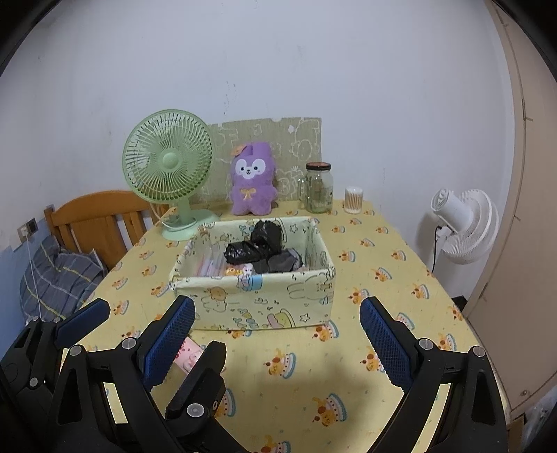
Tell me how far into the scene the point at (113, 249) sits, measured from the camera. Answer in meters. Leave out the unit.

0.792

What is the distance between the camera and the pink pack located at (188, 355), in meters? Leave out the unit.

0.224

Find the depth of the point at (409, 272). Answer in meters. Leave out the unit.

0.349

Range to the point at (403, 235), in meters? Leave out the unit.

0.769

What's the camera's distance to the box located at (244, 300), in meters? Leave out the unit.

0.238

